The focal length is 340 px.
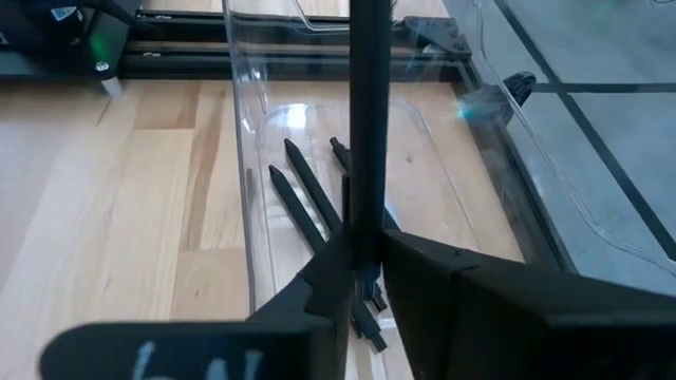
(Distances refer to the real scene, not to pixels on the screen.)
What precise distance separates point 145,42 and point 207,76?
6.4cm

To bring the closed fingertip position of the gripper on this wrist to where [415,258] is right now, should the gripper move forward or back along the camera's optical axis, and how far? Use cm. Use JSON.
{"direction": "back", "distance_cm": 2.9}

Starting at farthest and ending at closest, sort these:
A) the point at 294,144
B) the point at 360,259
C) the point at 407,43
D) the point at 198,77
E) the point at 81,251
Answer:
the point at 407,43 → the point at 198,77 → the point at 294,144 → the point at 81,251 → the point at 360,259

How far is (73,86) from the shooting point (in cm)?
29.5

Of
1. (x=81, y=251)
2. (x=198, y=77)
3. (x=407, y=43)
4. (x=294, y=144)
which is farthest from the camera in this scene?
(x=407, y=43)

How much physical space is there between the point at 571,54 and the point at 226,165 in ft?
7.79

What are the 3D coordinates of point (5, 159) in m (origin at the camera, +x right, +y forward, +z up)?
(-0.244, 0.249, 0.021)

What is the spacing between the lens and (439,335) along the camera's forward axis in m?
0.07

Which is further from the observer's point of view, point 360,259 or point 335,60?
point 335,60

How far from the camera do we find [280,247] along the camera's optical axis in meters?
0.24

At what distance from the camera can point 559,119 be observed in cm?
164.3

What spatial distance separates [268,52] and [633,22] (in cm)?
299.1

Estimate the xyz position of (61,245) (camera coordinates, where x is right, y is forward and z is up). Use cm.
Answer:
(-18.0, 22.0, -3.7)

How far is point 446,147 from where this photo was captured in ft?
1.00

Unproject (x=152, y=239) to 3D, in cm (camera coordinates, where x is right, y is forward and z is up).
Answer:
(-12.5, 22.9, -3.4)

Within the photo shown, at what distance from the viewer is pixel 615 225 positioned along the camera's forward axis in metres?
1.34

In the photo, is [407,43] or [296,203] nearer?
[296,203]

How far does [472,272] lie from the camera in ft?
0.20

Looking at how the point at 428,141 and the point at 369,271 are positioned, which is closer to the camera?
the point at 369,271

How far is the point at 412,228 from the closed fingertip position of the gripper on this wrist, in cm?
15.4

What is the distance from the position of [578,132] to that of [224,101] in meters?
1.81

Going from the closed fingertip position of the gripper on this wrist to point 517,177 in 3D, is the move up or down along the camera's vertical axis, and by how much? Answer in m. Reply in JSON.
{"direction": "up", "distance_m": 0.027}

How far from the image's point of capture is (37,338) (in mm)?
191

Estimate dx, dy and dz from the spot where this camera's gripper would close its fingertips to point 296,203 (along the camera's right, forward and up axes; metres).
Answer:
(-0.042, 0.143, 0.008)

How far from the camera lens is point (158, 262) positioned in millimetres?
221

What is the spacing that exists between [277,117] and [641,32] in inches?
116.18

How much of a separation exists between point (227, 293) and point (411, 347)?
161 millimetres
